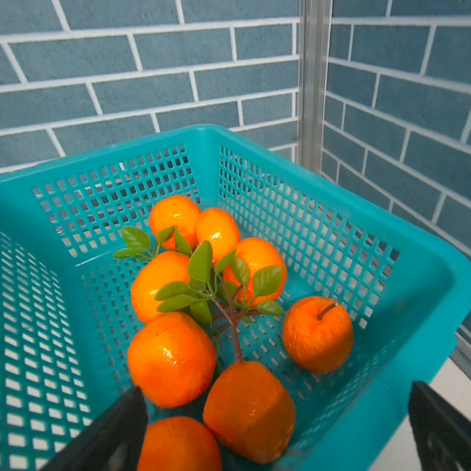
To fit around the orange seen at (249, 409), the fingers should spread 55 mm.
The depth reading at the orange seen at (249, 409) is 156 mm.
